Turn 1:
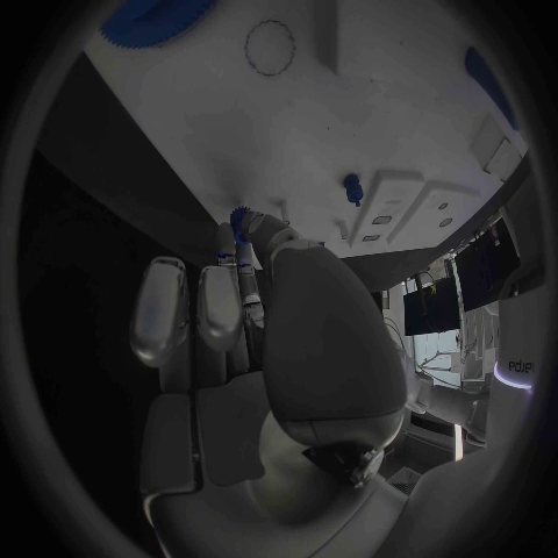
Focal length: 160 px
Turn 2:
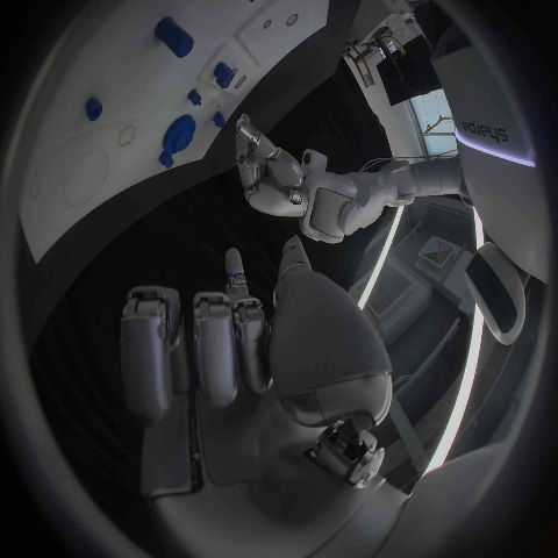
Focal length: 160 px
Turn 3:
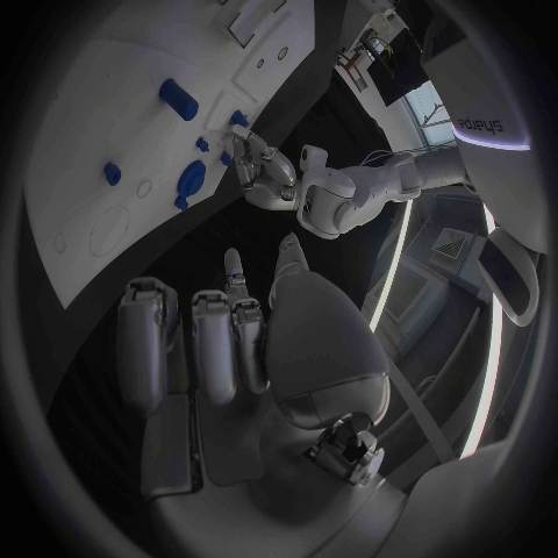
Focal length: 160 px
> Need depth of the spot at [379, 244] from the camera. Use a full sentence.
The spot at [379, 244] is at a depth of 119 cm.
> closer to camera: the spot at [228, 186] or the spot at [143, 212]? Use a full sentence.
Depth-wise, of the spot at [228, 186] and the spot at [143, 212], the nearer is the spot at [143, 212].
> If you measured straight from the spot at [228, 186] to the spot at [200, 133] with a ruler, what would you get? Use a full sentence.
The distance from the spot at [228, 186] to the spot at [200, 133] is 29 cm.
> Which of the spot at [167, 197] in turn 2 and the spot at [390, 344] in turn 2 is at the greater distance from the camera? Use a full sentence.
Of the two, the spot at [167, 197] in turn 2 and the spot at [390, 344] in turn 2, the farther is the spot at [390, 344] in turn 2.
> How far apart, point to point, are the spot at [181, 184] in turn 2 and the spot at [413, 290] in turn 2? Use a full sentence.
The distance separating the spot at [181, 184] in turn 2 and the spot at [413, 290] in turn 2 is roughly 307 cm.
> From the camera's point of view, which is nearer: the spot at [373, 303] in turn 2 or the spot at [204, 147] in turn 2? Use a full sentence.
Out of the spot at [373, 303] in turn 2 and the spot at [204, 147] in turn 2, closest to the camera is the spot at [204, 147] in turn 2.
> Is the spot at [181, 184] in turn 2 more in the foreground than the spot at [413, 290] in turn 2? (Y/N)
Y
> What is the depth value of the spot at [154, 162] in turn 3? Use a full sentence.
The range from the camera to the spot at [154, 162] in turn 3 is 12 cm.
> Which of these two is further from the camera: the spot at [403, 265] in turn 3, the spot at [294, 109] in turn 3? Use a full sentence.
Of the spot at [403, 265] in turn 3 and the spot at [294, 109] in turn 3, the one farther from the camera is the spot at [403, 265] in turn 3.
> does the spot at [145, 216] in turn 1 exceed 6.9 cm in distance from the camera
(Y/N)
Y
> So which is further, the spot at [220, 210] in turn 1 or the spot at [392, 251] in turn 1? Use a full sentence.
Looking at the spot at [220, 210] in turn 1 and the spot at [392, 251] in turn 1, the one further back is the spot at [392, 251] in turn 1.
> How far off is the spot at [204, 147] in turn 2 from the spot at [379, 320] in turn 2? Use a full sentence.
From the spot at [379, 320] in turn 2 to the spot at [204, 147] in turn 2 it is 285 cm.
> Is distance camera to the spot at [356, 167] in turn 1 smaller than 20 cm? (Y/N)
Y
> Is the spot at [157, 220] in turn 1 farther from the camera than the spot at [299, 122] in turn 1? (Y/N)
Y
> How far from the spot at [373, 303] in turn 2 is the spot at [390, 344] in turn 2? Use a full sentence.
The spot at [390, 344] in turn 2 and the spot at [373, 303] in turn 2 are 64 cm apart.
